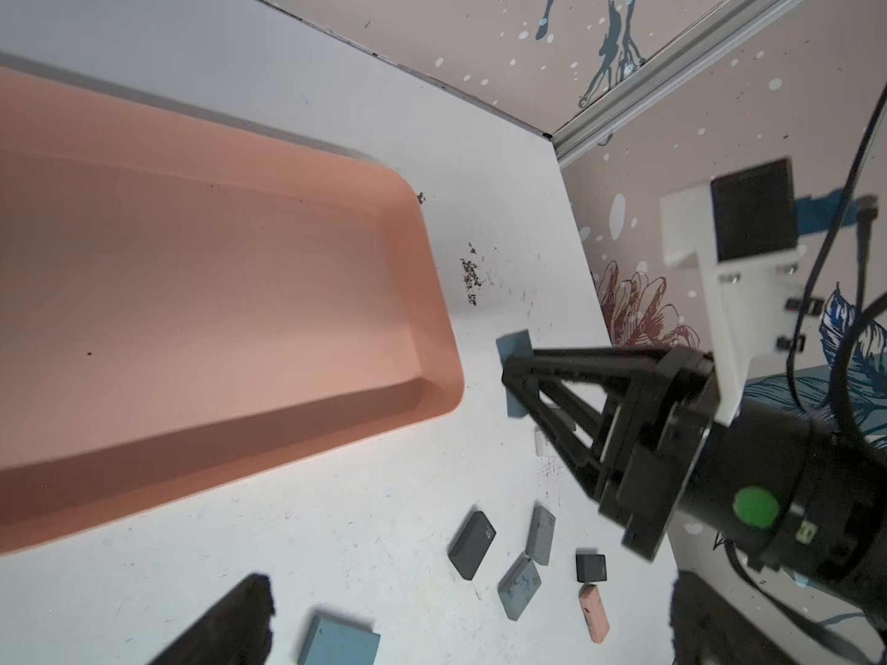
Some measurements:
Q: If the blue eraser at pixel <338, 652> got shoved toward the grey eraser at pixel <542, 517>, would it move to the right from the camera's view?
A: yes
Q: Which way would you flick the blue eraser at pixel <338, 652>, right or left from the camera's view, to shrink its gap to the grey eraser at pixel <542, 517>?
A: right
